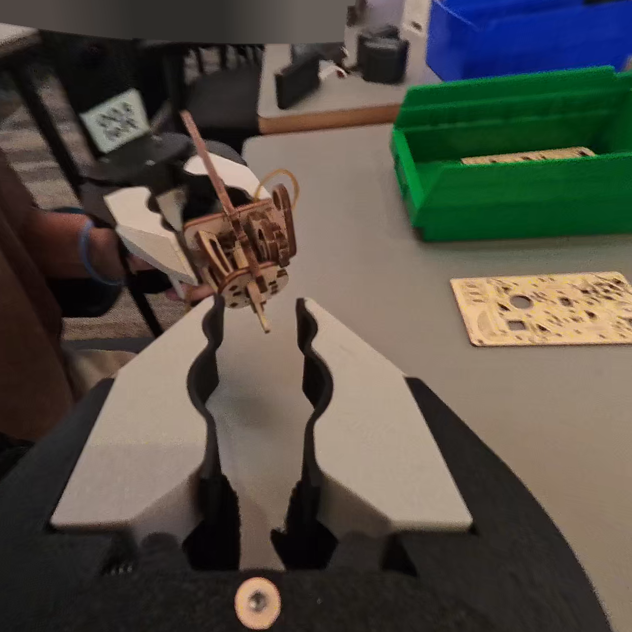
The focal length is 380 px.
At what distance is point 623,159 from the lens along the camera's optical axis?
1.359 feet

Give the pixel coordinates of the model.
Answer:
[242, 254]

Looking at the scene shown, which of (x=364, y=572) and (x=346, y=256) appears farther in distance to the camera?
(x=346, y=256)

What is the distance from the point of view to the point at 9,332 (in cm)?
24.9

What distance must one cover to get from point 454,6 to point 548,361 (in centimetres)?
75.2

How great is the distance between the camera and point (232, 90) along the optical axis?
1278 millimetres

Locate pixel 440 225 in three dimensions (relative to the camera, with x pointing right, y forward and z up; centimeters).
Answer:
(13.8, 47.4, 10.2)

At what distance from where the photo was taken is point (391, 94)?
74.7cm

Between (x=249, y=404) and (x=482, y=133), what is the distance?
50.8 cm

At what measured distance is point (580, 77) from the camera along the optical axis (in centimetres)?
55.5

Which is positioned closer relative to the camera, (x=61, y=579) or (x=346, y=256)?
(x=61, y=579)

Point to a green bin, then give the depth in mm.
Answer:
(548, 200), 453 mm

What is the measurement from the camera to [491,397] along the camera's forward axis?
1.159ft

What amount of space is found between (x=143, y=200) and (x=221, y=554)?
0.811ft

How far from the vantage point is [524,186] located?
435mm

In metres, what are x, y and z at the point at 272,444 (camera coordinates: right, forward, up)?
(-0.039, 0.321, -0.112)

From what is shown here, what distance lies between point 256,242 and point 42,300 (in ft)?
0.864

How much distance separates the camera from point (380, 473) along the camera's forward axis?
2.81 inches
